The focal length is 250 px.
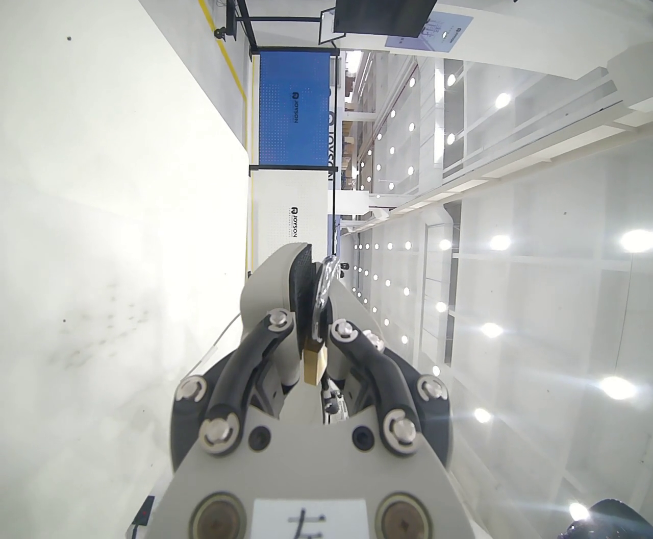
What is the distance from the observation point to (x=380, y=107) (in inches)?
261.75

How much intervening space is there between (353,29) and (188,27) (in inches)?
54.71

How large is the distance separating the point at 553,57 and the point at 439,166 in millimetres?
3022

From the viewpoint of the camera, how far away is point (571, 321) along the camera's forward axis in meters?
3.471

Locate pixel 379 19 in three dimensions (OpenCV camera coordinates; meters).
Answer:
(0.515, -2.067, 1.879)

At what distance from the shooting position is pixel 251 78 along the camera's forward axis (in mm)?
2838

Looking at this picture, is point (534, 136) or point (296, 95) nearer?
point (296, 95)

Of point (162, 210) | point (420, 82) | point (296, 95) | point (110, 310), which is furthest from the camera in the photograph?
point (420, 82)

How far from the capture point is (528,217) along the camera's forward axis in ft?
13.033

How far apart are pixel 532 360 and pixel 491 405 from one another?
1.274 m

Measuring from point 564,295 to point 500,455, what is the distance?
3.306 meters

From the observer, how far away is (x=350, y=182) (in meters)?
7.138

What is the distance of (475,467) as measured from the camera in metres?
4.798

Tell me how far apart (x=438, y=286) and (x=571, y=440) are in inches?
135.73

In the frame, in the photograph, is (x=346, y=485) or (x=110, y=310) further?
(x=110, y=310)

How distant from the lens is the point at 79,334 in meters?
0.194

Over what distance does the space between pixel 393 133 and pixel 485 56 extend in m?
4.211

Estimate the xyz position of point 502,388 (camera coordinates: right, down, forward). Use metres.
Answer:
(3.467, 2.229, 4.376)

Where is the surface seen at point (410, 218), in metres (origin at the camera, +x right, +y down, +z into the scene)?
(2.429, -1.329, 6.299)

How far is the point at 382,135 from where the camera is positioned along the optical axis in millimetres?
6924

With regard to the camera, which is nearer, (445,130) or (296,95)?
(296,95)

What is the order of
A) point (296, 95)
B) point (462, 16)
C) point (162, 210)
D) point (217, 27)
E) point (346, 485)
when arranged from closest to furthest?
point (346, 485)
point (162, 210)
point (217, 27)
point (462, 16)
point (296, 95)

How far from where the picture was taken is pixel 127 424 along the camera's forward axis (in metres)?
0.259
